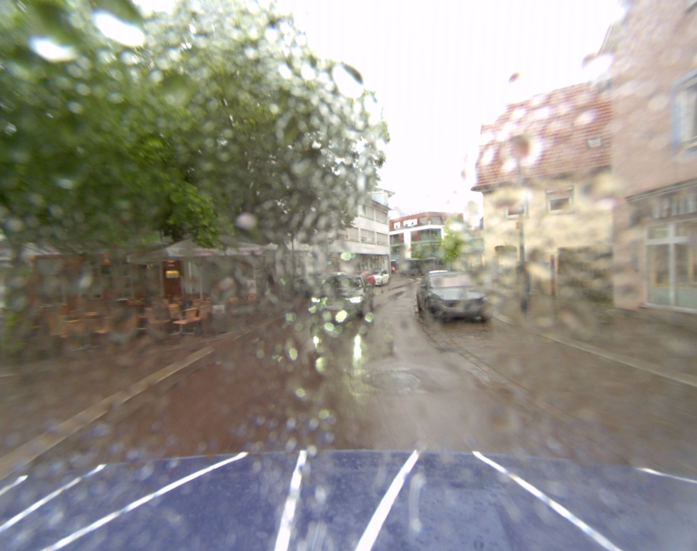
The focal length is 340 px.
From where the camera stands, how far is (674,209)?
8433mm

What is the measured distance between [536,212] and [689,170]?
1112 cm

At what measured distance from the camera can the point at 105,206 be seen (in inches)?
288

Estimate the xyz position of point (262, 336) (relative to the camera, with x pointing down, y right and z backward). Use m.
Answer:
(1.67, -2.45, -8.96)

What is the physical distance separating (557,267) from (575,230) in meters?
5.52

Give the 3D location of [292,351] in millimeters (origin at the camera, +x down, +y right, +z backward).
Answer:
(1672, -1303, -7287)

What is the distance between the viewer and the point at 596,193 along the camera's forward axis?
58.4 ft

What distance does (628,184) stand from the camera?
32.1ft

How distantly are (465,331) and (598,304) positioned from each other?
6.59m

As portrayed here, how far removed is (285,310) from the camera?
13.6 metres

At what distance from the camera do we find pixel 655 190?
8.94 m

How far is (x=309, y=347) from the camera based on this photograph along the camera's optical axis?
805 cm

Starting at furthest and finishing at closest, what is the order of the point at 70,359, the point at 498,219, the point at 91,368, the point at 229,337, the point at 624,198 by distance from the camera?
the point at 498,219, the point at 624,198, the point at 229,337, the point at 70,359, the point at 91,368

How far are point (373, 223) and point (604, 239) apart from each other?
22921 millimetres

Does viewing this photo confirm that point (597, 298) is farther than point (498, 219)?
No

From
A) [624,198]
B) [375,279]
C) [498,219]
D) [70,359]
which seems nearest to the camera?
[70,359]

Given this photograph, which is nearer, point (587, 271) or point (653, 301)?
point (653, 301)

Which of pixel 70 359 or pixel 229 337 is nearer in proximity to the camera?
pixel 70 359

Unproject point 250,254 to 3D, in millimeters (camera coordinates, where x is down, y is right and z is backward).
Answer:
(-775, -3652, -11823)

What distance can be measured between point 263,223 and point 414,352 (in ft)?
37.1

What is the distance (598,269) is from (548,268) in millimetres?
2320

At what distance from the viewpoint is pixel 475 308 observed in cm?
968

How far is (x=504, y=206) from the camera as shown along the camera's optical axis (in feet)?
64.3
